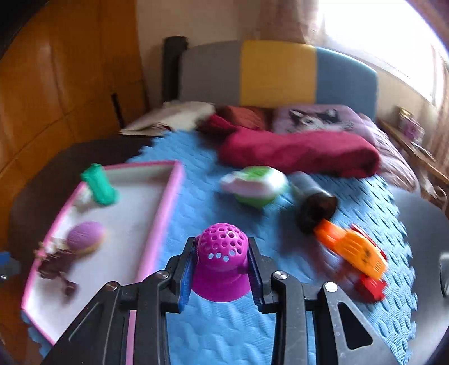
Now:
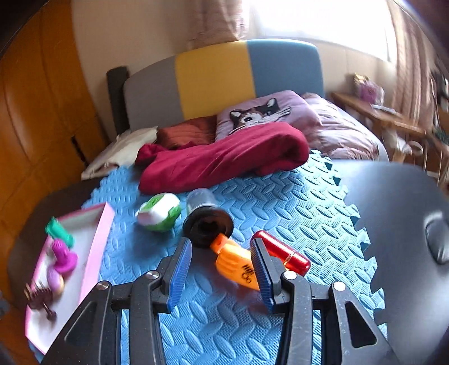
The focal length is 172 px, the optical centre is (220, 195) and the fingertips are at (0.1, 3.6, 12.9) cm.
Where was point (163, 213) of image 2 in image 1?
[275, 187]
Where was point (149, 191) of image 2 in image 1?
[232, 162]
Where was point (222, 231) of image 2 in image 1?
[327, 219]
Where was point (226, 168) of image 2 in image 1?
[316, 161]
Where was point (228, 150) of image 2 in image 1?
[318, 145]
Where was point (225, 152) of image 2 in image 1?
[316, 147]
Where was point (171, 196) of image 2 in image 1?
[278, 172]
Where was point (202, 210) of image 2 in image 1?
[323, 194]
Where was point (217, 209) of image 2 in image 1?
[332, 197]
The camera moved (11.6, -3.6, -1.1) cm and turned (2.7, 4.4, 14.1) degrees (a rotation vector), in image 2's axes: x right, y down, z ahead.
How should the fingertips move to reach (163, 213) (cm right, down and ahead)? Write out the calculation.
Same point in image 1: (275, 187)
Lens distortion: small
With the camera's turn undone = (275, 187) rotated by (-2.7, -4.4, -14.1) degrees = (258, 184)
Parallax in x = 258 − 163 = 95 px
Pixels from centre = 258 − 220 = 38 px
Depth = (focal length × move right − pixels from centre × move ahead) ÷ parallax = (172 × 11.6 − 38 × (-1.1)) ÷ 95 = (1995.2 − (-41.8)) ÷ 95 = 2037 ÷ 95 = 21.4 cm
Right of the camera ≈ -7.4 cm
Down from the camera ≈ 2.3 cm
From the fingertips = (right, down, depth) − fingertips = (-7.4, 2.3, 21.4) − (0.1, 3.6, 12.9) = (-7.5, -1.3, 8.5) cm
Is that point where the fingertips would close? no
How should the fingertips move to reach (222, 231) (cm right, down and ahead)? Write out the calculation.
Same point in image 1: (327, 219)
Lens distortion: too large to triangulate
Estimated depth ≈ 19.7 cm
Right of the camera = (x − centre x) × depth ÷ focal length = (222 − 220) × 19.7 ÷ 172 = 0.2 cm
Down from the camera = (y − centre y) × depth ÷ focal length = (231 − 195) × 19.7 ÷ 172 = 4.1 cm
From the fingertips = (right, down, depth) − fingertips = (0.2, 4.1, 19.7) − (0.1, 3.6, 12.9) = (0.1, 0.5, 6.8) cm
Is that point where the fingertips would close? no
